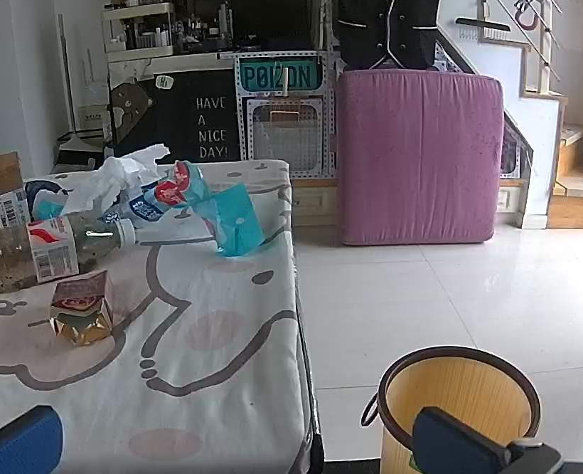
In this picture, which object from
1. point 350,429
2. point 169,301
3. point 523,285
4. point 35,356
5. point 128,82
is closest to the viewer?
point 35,356

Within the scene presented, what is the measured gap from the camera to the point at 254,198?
30.06 inches

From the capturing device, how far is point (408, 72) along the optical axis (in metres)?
2.107

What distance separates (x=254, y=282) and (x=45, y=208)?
280mm

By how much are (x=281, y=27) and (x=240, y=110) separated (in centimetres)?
57.3

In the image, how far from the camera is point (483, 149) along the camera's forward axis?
2.207 metres

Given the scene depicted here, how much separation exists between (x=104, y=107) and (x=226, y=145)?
776 millimetres

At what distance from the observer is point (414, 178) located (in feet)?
7.328

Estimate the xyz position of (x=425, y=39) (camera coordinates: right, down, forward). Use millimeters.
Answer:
(590, -860, 2152)

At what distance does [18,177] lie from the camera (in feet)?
1.848

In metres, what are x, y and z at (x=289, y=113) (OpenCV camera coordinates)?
(-0.005, -0.546, 2.314)

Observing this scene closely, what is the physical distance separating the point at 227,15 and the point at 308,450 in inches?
91.02

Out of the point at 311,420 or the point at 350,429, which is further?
the point at 350,429

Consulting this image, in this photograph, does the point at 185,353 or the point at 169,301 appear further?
the point at 169,301

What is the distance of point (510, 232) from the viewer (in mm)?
2505

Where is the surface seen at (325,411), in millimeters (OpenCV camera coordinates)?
(98, 475, 1409)

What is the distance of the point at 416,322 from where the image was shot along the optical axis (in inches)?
71.46

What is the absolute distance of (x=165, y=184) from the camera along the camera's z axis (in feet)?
1.905

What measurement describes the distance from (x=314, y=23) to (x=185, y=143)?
2.802 feet

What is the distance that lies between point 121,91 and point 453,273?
1685 mm

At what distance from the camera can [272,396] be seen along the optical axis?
1.214 feet

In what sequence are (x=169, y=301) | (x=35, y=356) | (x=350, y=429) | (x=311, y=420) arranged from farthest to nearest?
(x=350, y=429), (x=169, y=301), (x=35, y=356), (x=311, y=420)

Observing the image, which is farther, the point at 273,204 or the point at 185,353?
the point at 273,204
